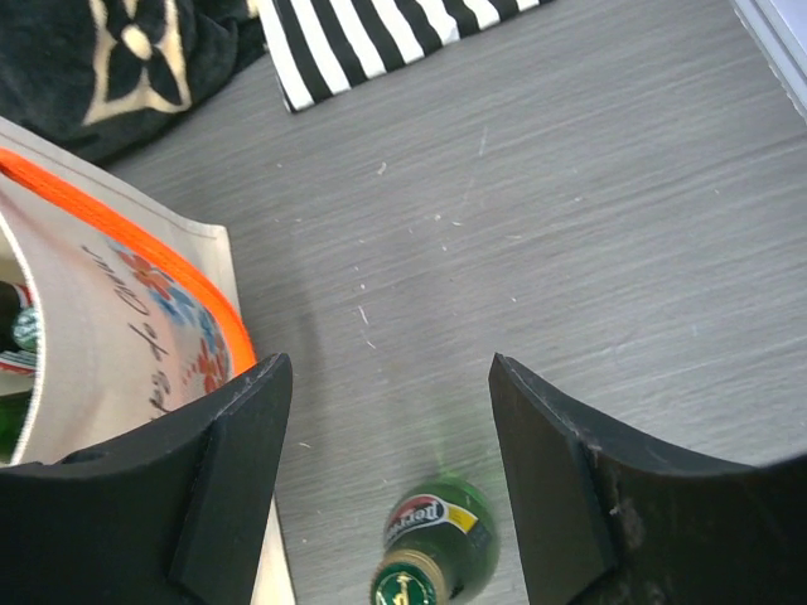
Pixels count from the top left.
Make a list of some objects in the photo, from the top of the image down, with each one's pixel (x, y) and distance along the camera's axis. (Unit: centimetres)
1. black and white striped cloth: [319, 49], 48.3 cm
2. dark cloth with bow print: [97, 80], 40.3 cm
3. white tote bag: [135, 299], 23.0 cm
4. green glass bottle: [441, 538], 22.0 cm

